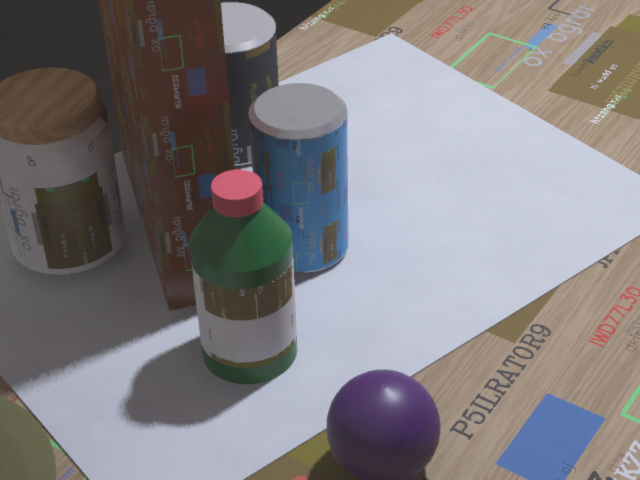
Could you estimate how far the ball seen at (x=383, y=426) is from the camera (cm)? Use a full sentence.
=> From where the picture was taken, the ball seen at (x=383, y=426) is about 68.4 centimetres away.
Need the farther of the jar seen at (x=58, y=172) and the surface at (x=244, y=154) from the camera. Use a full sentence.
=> Measured from the camera, the farther of the jar seen at (x=58, y=172) and the surface at (x=244, y=154) is the surface at (x=244, y=154).
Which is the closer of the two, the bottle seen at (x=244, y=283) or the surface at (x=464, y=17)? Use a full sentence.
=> Measured from the camera, the closer of the bottle seen at (x=244, y=283) and the surface at (x=464, y=17) is the bottle seen at (x=244, y=283).
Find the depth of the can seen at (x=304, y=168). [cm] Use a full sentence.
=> The z-distance from the camera to the can seen at (x=304, y=168) is 81.2 centimetres.
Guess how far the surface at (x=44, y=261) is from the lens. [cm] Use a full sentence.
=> In this image, the depth of the surface at (x=44, y=261) is roughly 86.4 centimetres.
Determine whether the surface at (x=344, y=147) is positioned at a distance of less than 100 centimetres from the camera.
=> yes
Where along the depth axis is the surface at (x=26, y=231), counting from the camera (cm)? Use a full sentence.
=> The picture puts the surface at (x=26, y=231) at a depth of 85.2 centimetres.
